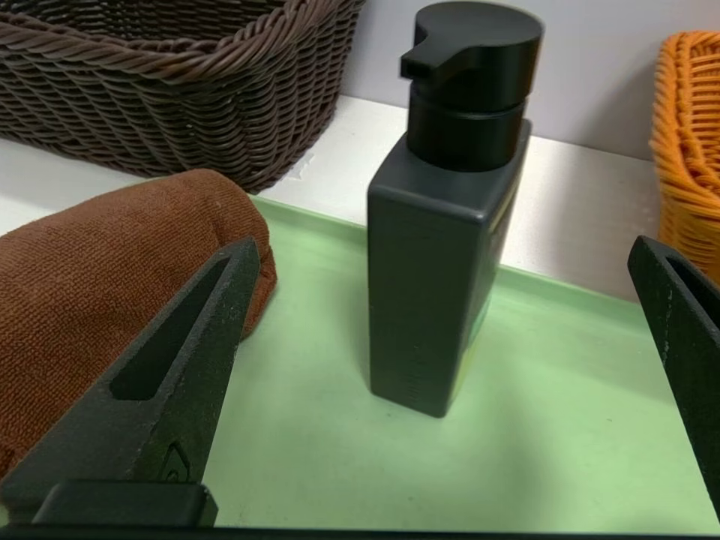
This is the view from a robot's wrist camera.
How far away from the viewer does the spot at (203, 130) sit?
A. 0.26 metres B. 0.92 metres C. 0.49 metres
A
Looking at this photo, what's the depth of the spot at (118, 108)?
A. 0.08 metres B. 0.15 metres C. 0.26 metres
C
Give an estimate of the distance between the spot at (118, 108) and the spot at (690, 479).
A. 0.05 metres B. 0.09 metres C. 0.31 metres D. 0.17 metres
C
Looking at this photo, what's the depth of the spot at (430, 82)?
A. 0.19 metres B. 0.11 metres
B
